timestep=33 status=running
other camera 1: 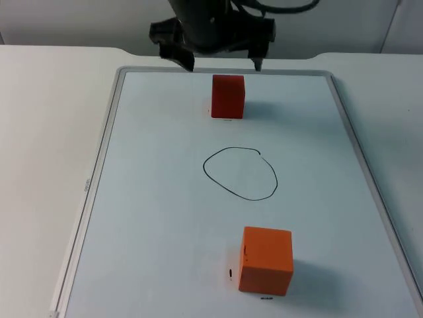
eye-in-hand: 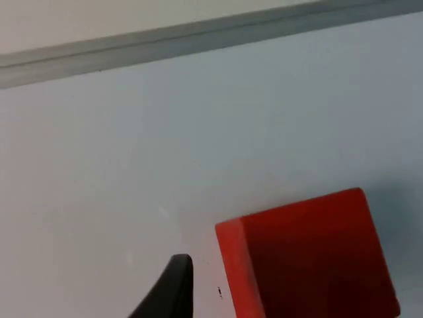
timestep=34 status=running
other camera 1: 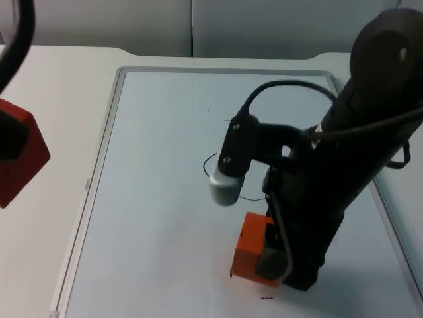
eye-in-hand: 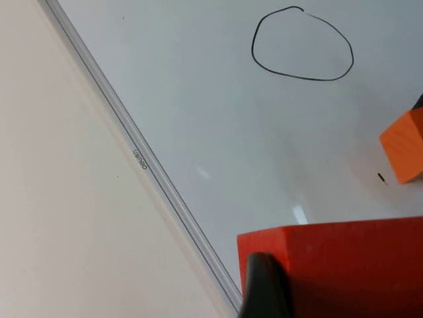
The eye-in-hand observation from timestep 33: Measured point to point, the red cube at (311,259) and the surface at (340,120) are 4 inches apart.
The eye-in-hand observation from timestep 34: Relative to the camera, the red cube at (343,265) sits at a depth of 4 inches.
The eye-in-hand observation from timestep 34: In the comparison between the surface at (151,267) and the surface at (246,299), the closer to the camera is the surface at (246,299).
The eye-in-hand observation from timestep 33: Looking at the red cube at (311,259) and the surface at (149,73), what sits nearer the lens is the red cube at (311,259).
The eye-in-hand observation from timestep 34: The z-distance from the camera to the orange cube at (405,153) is 14 inches.
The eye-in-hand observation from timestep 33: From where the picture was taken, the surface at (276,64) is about 9 inches away.
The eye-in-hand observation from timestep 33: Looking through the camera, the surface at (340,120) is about 9 inches away.
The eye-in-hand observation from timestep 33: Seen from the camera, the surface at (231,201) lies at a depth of 8 inches.
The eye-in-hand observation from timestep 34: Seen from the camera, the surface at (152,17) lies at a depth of 17 inches.
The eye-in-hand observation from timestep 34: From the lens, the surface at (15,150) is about 15 inches away.
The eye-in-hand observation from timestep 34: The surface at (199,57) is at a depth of 17 inches.
